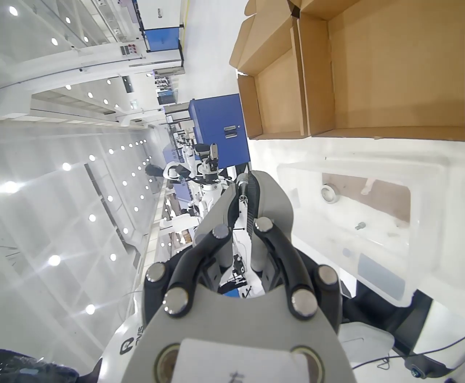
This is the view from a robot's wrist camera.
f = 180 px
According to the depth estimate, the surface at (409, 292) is 0.24 m from the camera.
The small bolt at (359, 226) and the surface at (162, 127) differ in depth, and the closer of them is the small bolt at (359, 226).
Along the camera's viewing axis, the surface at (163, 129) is 6.31 m out.
